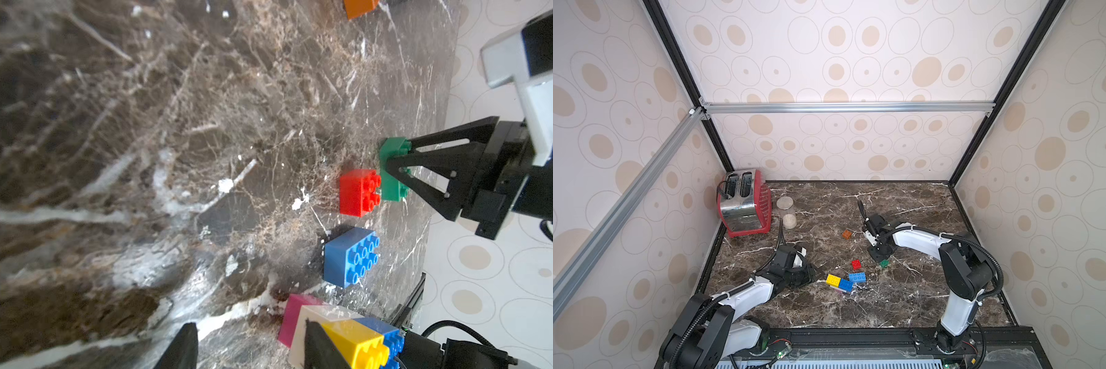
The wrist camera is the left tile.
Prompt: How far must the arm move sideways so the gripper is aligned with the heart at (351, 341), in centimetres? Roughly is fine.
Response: 5 centimetres right.

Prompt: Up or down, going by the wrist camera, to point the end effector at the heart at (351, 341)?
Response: Down.

